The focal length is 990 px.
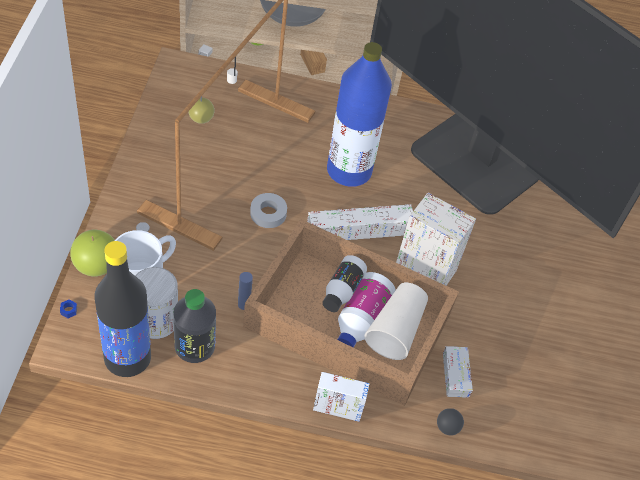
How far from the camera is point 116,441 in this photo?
7.079ft

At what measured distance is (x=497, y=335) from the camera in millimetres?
1702

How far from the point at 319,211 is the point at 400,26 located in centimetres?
40.3

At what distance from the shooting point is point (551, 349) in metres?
1.70

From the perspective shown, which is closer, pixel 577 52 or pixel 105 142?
pixel 577 52

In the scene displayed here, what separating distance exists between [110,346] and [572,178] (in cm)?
84.8

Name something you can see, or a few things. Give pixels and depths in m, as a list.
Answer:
- bottle [359,118]: 1.714 m

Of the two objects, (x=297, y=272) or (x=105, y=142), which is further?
(x=105, y=142)

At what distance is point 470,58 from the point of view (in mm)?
1778

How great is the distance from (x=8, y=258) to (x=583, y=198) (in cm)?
113.7

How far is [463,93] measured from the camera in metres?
1.84

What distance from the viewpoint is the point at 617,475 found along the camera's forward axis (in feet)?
5.15

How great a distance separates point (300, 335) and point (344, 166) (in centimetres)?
37.8

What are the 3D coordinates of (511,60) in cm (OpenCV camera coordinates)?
(33.1, -31.0, 170.4)

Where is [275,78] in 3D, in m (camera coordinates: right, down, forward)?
(-0.091, -0.330, 2.012)

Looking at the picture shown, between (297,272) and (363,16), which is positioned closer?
(297,272)

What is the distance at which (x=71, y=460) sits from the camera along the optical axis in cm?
212.2

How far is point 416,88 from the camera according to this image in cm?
289.6
